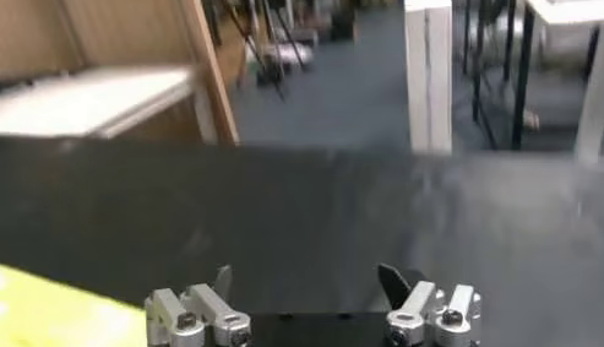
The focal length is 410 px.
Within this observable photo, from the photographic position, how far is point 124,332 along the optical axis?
0.33 metres

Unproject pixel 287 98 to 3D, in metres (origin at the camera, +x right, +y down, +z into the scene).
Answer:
(-0.130, -0.637, 3.467)

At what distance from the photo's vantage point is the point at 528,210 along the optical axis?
1.311 feet

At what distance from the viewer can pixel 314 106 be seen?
321.3 centimetres

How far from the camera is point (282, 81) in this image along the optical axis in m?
3.89

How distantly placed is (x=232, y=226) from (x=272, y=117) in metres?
2.75

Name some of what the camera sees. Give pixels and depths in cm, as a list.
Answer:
- shirt [4,329]: 34.8 cm

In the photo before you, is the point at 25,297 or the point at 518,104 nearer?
the point at 25,297

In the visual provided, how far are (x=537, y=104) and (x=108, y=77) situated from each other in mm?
2409

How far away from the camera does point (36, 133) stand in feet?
3.00

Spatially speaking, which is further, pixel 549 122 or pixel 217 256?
pixel 549 122

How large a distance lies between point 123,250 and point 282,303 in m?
0.21

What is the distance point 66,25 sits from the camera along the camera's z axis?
6.677 feet

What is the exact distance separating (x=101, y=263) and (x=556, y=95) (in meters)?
2.91

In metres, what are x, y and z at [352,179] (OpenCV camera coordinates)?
(0.061, 0.008, 0.502)

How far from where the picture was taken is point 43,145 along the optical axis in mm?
799

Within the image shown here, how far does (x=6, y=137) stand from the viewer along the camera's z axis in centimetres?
89.5
